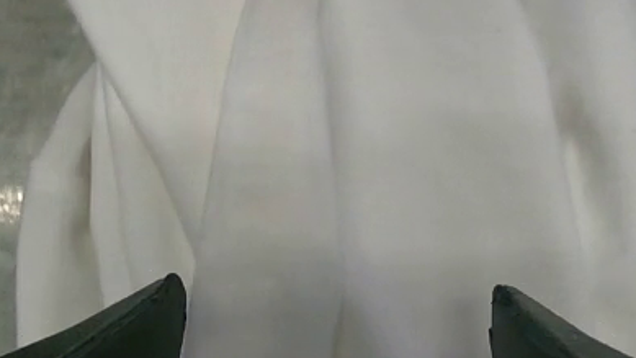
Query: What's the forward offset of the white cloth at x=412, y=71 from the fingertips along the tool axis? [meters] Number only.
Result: 0.066
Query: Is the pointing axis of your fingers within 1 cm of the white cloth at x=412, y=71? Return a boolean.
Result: false
